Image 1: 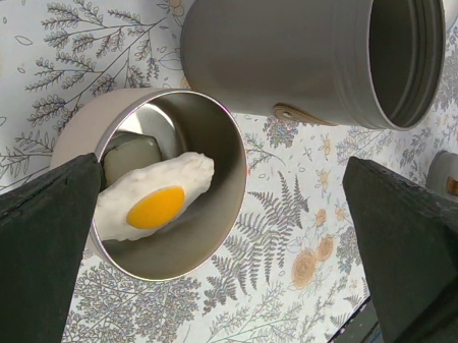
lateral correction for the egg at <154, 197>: 0.044 meters left
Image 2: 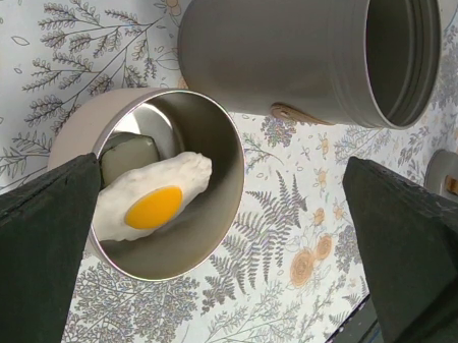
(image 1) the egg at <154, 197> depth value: 0.266 meters
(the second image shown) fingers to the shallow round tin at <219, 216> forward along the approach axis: 0.058 meters
